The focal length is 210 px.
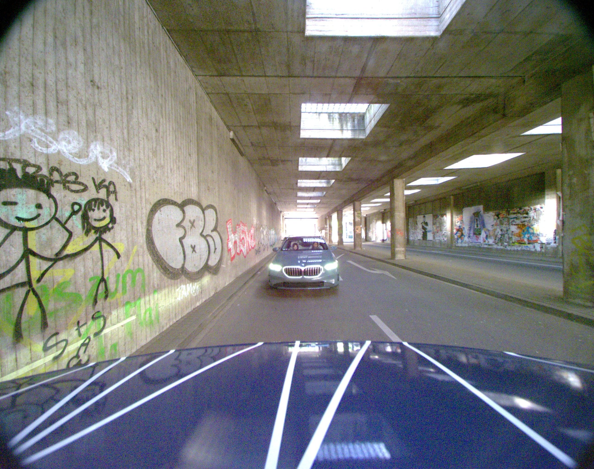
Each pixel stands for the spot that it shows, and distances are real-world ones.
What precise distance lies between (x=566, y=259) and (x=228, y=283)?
7622mm

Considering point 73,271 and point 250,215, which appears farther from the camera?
point 250,215

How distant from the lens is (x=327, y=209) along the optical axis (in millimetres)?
27589

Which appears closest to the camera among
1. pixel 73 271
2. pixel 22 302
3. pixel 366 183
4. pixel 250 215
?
pixel 22 302

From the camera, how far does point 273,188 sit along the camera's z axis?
48.6 feet

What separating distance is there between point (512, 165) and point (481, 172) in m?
1.26

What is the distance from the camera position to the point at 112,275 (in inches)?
95.5

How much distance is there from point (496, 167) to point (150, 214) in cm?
1509

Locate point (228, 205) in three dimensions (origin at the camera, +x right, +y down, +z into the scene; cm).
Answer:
(-222, -98, 664)

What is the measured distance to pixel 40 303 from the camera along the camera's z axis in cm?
174

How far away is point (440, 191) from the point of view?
1728 cm

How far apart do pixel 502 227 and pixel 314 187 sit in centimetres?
1243

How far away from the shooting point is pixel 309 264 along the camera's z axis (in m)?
5.41

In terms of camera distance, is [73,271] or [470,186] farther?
[470,186]

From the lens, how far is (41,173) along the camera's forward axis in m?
1.76

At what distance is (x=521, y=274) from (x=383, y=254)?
7008 millimetres

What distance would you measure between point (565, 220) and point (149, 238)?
7116 mm

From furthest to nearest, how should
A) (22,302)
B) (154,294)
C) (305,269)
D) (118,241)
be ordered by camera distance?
(305,269) > (154,294) > (118,241) > (22,302)

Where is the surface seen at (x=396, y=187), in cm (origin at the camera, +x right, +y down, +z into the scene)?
(494, -245, 1044)

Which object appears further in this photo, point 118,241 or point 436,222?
point 436,222

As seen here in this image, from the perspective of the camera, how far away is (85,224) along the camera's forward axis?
6.96ft

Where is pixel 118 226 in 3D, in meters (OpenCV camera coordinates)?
(-2.18, -0.13, 2.52)

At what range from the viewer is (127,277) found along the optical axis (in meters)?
2.62
